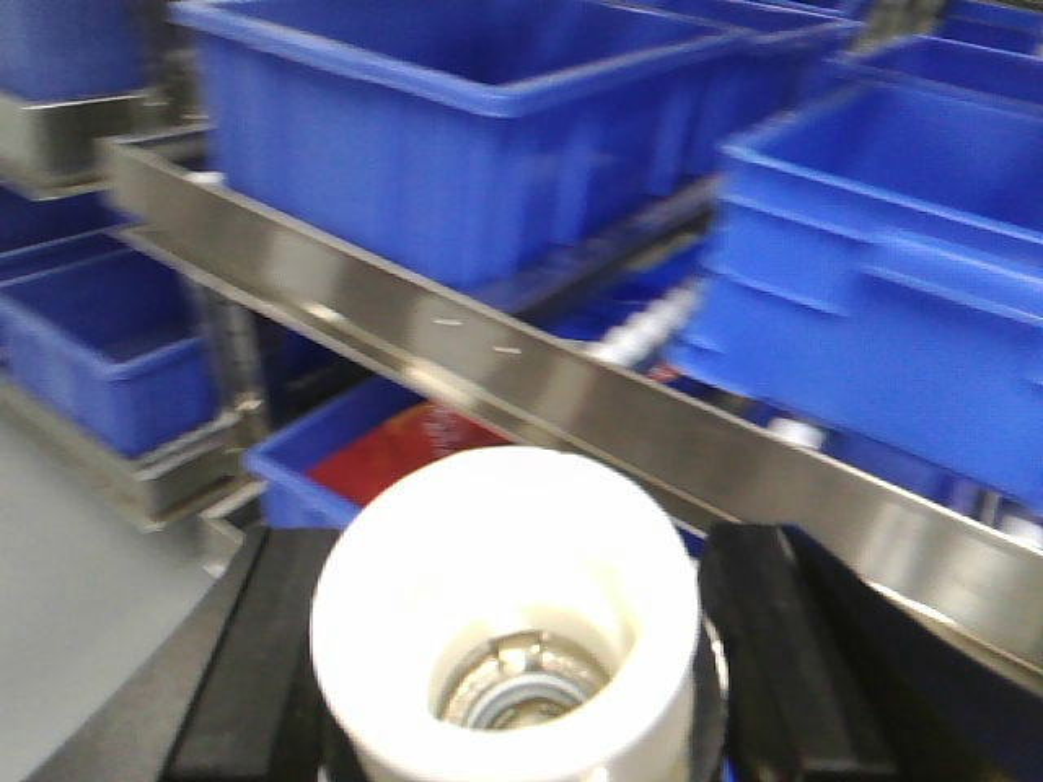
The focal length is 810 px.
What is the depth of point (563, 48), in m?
0.972
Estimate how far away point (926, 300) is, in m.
0.483
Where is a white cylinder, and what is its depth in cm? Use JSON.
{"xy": [507, 571], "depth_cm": 11.5}
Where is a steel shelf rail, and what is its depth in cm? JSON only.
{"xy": [571, 399], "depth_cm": 60.0}
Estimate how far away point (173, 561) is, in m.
1.412
